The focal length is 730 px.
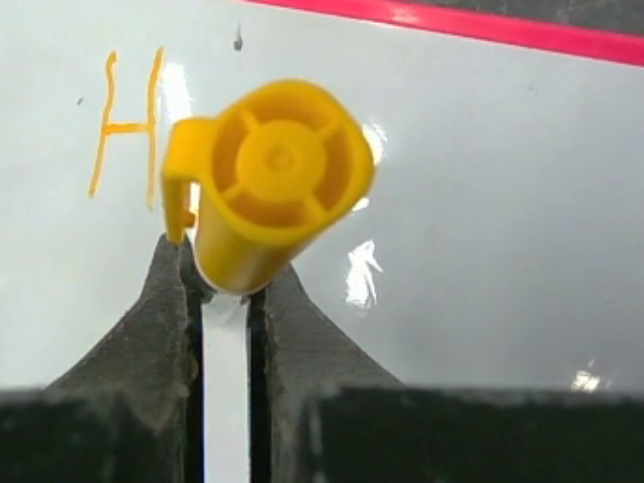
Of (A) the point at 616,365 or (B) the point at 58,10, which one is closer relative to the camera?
(A) the point at 616,365

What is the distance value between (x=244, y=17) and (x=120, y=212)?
73 mm

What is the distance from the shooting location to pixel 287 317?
10.2 cm

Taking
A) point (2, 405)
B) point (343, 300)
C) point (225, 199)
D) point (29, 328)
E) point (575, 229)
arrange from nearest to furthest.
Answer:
point (2, 405) → point (225, 199) → point (575, 229) → point (343, 300) → point (29, 328)

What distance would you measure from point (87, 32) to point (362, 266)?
0.360 feet

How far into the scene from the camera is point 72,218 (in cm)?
23.1

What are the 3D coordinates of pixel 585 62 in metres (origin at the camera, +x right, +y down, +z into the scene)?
(0.055, -0.038, 0.156)

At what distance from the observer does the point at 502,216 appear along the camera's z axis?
171mm

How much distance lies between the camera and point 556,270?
0.554 feet

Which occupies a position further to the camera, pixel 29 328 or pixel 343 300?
pixel 29 328

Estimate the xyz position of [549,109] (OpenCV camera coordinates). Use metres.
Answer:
(0.049, -0.029, 0.162)

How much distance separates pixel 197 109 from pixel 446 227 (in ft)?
0.250

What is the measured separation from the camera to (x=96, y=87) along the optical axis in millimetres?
216

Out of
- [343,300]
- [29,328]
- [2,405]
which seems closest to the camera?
[2,405]

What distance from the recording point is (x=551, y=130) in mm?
163

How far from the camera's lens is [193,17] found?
196 mm

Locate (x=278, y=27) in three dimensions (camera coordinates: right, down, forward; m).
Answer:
(-0.011, -0.055, 0.185)

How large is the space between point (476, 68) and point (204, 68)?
7.4 centimetres

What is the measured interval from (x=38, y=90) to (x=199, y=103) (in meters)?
0.064

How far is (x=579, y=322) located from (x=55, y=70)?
166 millimetres

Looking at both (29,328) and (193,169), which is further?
(29,328)

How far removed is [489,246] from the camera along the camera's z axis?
0.572ft

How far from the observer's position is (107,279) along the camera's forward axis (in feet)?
0.754
